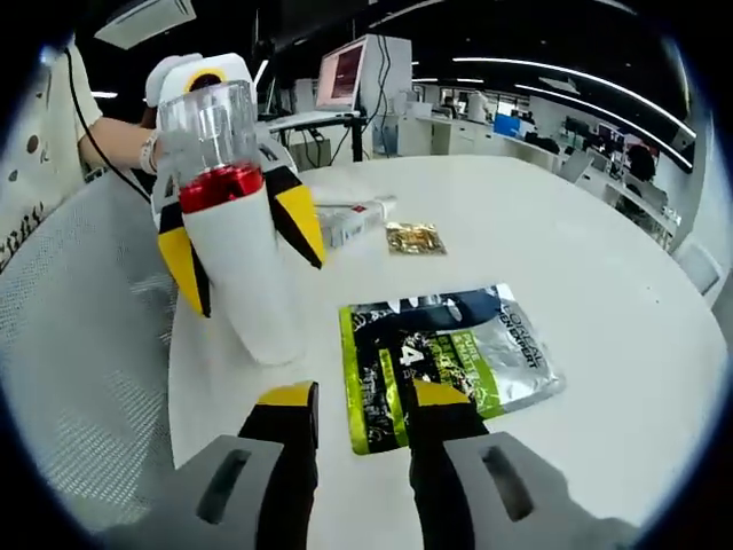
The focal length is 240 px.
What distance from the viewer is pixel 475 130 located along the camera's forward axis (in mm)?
2139

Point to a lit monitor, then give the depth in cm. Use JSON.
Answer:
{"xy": [346, 73], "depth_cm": 52.1}

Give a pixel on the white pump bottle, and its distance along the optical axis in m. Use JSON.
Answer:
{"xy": [235, 246], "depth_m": 0.091}

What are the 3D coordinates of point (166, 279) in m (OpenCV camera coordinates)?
(-0.234, 0.004, 0.219)

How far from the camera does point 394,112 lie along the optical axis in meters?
3.306

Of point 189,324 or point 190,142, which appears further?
point 189,324

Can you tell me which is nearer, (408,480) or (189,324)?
(408,480)

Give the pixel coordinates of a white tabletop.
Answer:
[596,264]

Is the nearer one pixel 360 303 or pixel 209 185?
pixel 209 185

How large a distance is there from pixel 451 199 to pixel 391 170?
0.646 ft

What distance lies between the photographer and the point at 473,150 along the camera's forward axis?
227.9 centimetres

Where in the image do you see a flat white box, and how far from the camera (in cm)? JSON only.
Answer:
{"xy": [349, 218], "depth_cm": 26.4}

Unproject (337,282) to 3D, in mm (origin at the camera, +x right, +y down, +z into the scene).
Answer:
(-24, 6, 222)

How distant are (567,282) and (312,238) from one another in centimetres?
28.0

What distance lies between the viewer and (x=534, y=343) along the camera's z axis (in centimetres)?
15.3

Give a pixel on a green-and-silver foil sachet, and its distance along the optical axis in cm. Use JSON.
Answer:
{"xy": [441, 361], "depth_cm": 15.1}

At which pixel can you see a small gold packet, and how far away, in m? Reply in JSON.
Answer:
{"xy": [415, 238], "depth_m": 0.278}

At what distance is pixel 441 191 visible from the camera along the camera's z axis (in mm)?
408

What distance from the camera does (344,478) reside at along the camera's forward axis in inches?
3.80

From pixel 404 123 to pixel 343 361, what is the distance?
12.270ft

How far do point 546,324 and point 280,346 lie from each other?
21.8cm

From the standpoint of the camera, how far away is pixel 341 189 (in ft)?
1.366

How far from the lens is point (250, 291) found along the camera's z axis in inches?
4.24
